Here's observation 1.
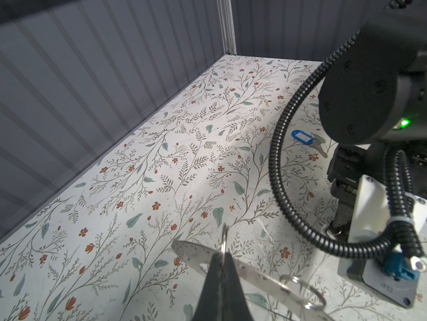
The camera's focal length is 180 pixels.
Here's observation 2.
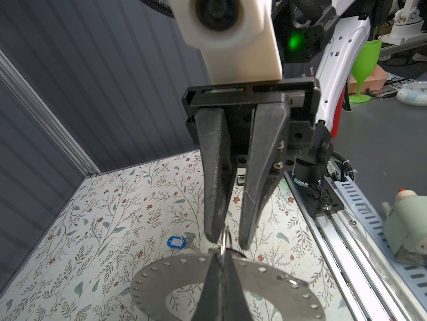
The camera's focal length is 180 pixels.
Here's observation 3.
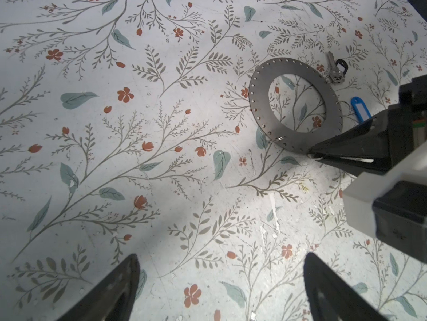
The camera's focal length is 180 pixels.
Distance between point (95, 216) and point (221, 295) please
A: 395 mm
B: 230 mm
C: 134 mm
C
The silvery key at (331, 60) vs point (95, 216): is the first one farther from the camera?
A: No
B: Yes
B
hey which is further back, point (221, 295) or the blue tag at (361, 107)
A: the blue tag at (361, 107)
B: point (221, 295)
A
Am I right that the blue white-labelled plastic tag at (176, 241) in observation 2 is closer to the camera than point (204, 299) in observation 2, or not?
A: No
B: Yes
A
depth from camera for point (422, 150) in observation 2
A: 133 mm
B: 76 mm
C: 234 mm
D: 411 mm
D
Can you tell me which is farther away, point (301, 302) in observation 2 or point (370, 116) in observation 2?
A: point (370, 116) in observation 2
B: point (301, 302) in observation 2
A
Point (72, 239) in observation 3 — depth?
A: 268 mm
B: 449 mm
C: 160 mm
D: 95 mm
C
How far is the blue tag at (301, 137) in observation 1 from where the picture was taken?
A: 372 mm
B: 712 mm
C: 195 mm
A
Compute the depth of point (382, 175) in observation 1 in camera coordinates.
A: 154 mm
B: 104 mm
A
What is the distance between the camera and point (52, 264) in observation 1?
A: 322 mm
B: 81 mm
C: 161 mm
A
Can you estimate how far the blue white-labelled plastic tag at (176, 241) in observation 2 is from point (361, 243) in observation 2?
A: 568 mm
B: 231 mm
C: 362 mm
C
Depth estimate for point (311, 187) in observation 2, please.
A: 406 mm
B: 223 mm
A
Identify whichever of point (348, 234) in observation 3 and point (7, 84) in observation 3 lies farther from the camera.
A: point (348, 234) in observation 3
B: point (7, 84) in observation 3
A
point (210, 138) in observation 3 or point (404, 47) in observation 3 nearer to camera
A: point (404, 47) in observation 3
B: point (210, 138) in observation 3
B
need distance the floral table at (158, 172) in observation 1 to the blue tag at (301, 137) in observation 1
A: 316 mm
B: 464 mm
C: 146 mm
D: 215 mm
A
